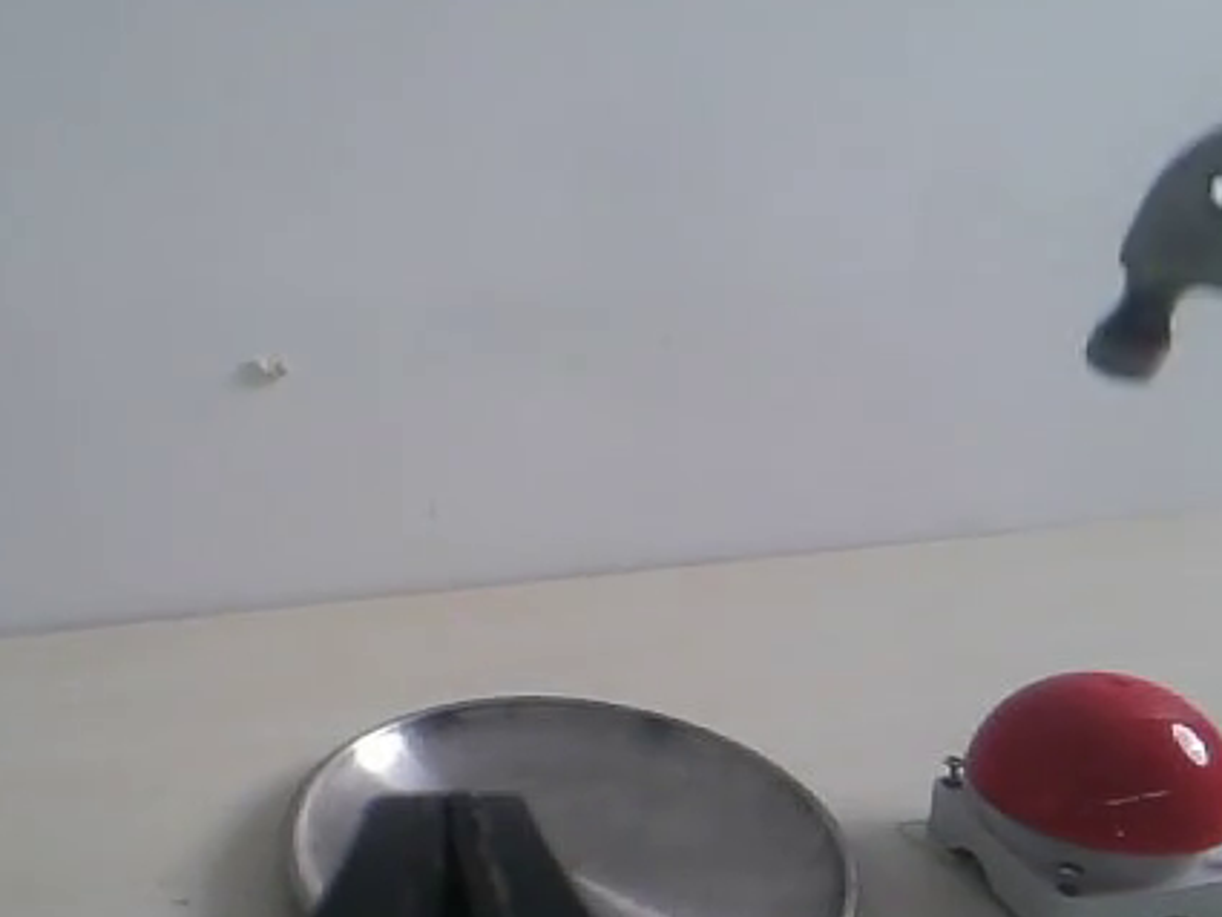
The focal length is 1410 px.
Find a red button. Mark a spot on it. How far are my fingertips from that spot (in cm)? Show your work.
Where the fingertips would meet: pixel (462, 896), depth ≈ 12.0 cm
Red button: pixel (1102, 763), depth ≈ 47.9 cm
Ahead = object depth − fingertip depth = 47.9 − 12.0 = 35.9 cm
Right of the fingertips ≈ 22.0 cm
Down from the fingertips ≈ 5.0 cm
Straight-line distance = √(ahead² + right² + down²) = √(35.9² + 22.0² + 5.0²) = 42.4 cm
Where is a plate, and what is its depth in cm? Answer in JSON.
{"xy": [700, 855], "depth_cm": 51.8}
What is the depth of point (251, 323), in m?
0.68
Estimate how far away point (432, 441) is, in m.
0.73
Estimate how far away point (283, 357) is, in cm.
68.6
